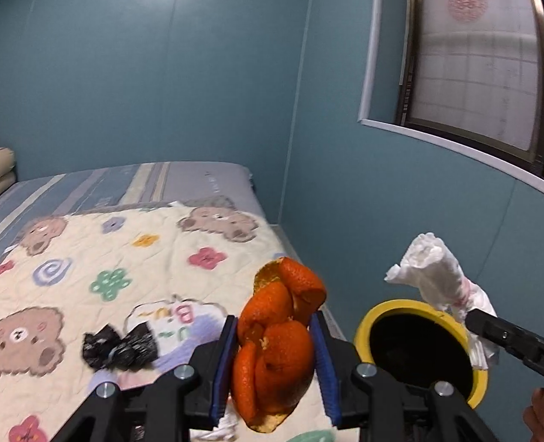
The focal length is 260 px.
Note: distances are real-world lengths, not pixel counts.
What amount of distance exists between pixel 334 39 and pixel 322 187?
0.808m

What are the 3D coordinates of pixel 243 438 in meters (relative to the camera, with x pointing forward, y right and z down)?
(0.235, -0.036, 0.258)

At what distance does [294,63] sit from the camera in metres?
1.522

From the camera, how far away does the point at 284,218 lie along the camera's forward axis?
188.4 centimetres

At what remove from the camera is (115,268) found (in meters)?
0.507

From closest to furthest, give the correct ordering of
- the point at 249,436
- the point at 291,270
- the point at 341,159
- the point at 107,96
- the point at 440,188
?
the point at 291,270
the point at 249,436
the point at 440,188
the point at 341,159
the point at 107,96

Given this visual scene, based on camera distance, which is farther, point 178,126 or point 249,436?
point 178,126

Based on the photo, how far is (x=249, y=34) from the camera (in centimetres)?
137.7

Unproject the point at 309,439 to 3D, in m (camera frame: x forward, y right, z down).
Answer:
(0.235, 0.046, 0.262)

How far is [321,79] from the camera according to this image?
128.2 cm

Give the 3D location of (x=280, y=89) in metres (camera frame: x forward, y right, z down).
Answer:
(1.585, 0.053, -0.875)

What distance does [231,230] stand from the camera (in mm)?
690

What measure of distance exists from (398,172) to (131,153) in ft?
5.097

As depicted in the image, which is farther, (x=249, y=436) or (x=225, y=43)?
(x=225, y=43)

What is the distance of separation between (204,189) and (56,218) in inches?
25.02

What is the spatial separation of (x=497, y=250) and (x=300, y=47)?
164.3 centimetres

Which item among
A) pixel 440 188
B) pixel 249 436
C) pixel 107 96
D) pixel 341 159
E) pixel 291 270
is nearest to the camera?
pixel 291 270

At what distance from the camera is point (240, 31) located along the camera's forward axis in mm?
1355

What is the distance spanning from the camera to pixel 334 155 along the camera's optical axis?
3.848ft

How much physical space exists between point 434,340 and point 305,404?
1.095 feet

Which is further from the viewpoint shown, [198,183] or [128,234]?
[198,183]

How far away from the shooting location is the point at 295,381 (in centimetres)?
8.2

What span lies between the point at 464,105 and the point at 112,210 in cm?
121.0
